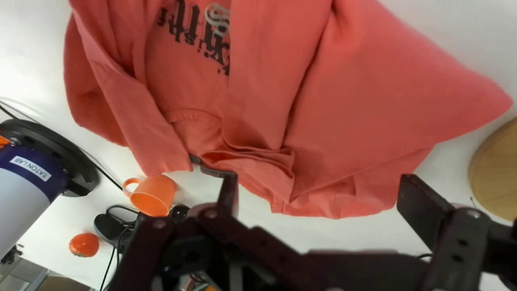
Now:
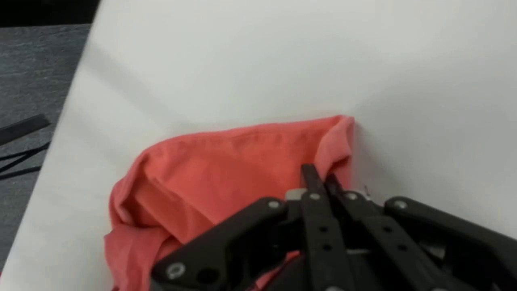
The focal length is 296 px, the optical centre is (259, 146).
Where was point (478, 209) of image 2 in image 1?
out of view
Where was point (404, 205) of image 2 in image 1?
on the gripper
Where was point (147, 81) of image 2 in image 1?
out of view
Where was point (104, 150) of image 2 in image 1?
out of view
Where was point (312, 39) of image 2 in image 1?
out of view
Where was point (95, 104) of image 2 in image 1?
out of view
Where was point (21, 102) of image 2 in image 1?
out of view
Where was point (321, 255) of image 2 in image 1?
on the gripper
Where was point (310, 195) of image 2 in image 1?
on the gripper
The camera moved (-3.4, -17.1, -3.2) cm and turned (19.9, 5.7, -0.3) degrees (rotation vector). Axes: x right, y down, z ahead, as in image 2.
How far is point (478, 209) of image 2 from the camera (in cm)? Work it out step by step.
Same point in image 1: out of view, so can't triangulate
Estimated depth ~ 19.2 cm
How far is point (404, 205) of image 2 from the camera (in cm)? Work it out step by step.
Same point in image 1: it moves with the camera, so can't triangulate
Estimated depth ~ 11.8 cm
